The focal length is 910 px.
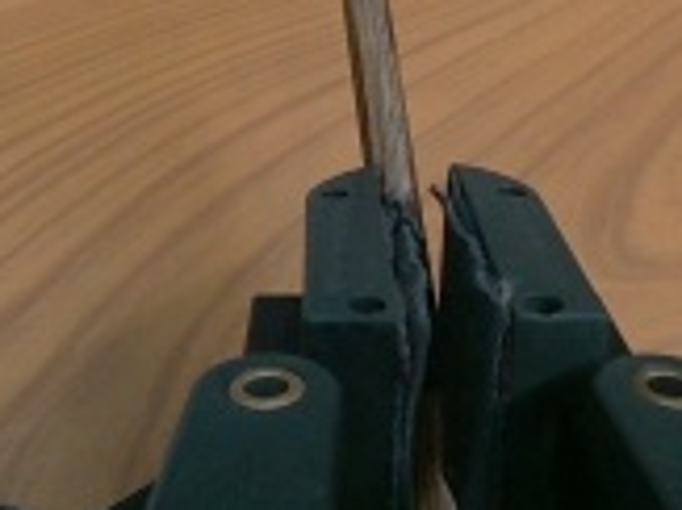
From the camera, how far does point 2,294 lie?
0.15 metres

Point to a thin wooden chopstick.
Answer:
(366, 27)

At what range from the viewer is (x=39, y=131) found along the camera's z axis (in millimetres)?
163

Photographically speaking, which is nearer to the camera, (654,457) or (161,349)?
(654,457)

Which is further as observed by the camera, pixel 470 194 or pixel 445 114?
pixel 445 114

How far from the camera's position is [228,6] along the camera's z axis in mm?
184

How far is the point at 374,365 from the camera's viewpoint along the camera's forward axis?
0.258 ft

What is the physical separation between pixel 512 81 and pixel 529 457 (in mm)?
121

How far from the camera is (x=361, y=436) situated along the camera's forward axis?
8.0cm

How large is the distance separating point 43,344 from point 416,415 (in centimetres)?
8.0

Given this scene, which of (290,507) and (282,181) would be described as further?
(282,181)

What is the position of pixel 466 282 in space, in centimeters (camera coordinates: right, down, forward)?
(1.2, 0.3, 8.8)

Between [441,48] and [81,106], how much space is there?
0.242ft

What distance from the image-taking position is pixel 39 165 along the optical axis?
0.16 meters

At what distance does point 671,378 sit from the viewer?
0.07 meters

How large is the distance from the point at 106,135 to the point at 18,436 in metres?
0.06

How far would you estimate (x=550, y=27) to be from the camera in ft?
0.64

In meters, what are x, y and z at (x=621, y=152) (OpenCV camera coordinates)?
(0.056, -0.021, 0.182)
